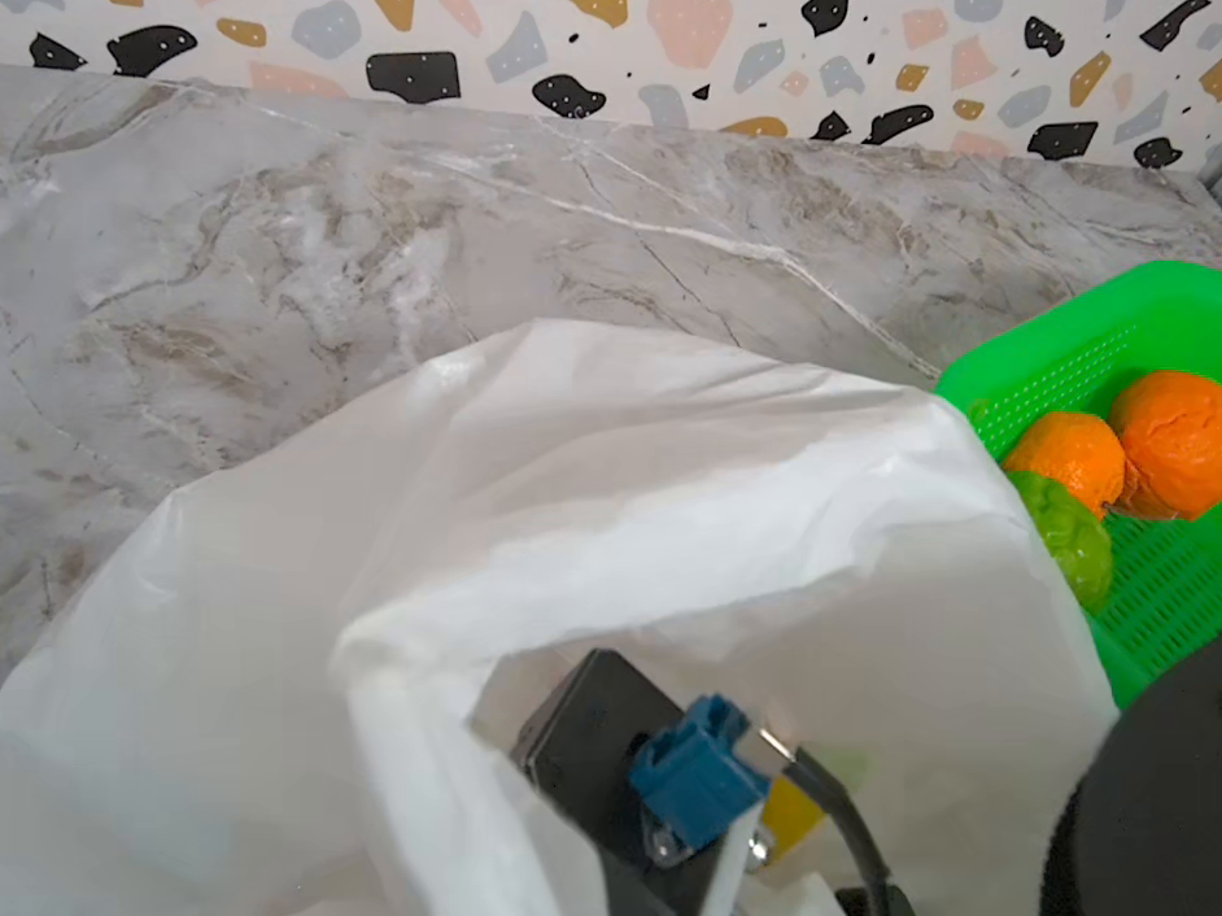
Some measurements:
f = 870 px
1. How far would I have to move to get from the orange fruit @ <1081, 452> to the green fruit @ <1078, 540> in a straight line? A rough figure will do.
Roughly 0.06 m.
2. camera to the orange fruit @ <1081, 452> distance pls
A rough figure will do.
Roughly 0.40 m.
